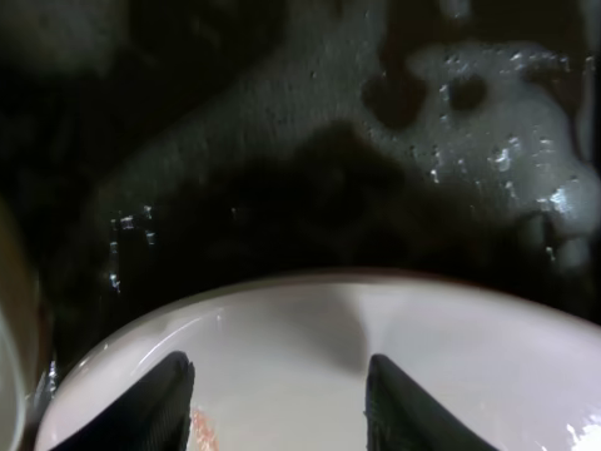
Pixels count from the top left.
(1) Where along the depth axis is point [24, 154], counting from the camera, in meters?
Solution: about 0.089 m
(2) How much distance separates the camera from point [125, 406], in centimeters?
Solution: about 6.5 cm
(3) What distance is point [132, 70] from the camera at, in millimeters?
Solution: about 79 mm
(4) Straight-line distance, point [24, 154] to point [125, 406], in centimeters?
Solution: about 6.2 cm
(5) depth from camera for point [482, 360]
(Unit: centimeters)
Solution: about 9.9 cm
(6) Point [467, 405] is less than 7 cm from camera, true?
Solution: no
